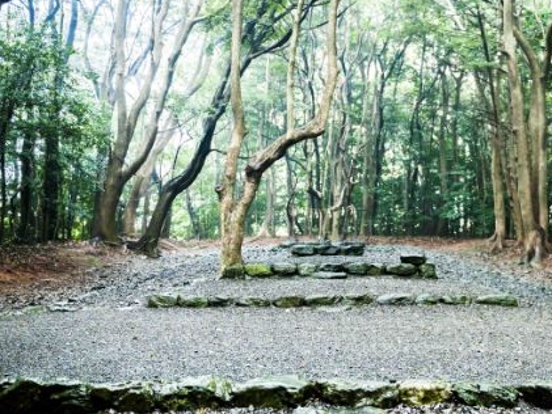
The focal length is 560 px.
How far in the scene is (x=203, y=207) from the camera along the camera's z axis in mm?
33187

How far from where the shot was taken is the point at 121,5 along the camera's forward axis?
1667cm

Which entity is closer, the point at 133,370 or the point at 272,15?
the point at 133,370

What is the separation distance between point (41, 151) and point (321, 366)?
40.9 feet

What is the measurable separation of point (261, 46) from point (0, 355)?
13.5 meters

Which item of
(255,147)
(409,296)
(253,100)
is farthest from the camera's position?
(255,147)

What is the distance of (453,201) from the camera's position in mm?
23867

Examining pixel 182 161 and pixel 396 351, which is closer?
pixel 396 351

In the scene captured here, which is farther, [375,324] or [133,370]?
[375,324]

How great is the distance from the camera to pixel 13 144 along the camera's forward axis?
13.9m

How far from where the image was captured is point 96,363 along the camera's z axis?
4.54 meters

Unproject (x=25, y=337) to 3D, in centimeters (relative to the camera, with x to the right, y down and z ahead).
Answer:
(-237, 124, 554)

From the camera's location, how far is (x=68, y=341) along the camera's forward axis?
17.7 feet

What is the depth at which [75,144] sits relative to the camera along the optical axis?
1447 centimetres

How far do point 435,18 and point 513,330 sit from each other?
15.2m

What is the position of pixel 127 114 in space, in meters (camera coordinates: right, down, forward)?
(-4.56, -2.87, 17.71)

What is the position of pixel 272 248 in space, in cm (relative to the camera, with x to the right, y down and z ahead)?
(-10, 121, 1643)

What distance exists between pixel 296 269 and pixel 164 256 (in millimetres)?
7480

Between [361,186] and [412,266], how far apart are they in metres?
16.6

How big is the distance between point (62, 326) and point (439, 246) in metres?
15.3

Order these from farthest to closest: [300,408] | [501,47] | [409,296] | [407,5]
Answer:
[407,5]
[501,47]
[409,296]
[300,408]

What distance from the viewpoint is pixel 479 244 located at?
61.3ft

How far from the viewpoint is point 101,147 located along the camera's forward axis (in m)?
15.1
